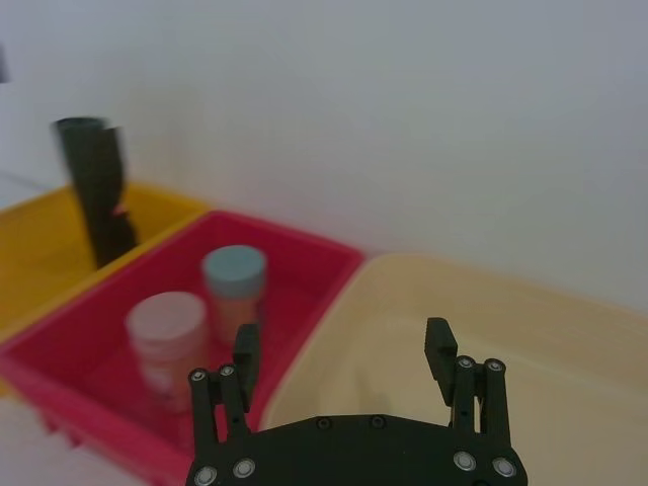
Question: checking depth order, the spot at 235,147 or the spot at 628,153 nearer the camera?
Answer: The spot at 628,153

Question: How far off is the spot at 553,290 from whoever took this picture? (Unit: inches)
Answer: 13.2 inches

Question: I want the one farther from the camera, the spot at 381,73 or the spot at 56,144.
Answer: The spot at 56,144

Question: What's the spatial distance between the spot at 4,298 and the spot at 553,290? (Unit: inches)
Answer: 20.7 inches

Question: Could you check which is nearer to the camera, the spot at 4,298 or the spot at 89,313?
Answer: The spot at 89,313

